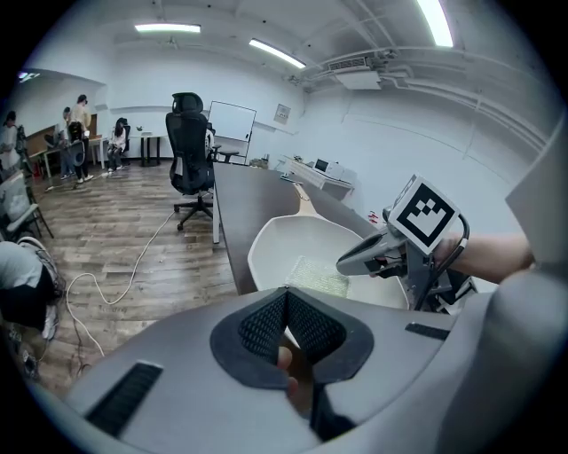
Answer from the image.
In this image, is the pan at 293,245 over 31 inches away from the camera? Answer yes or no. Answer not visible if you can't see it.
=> No
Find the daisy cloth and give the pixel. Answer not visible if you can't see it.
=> not visible
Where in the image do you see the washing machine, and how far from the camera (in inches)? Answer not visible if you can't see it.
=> not visible
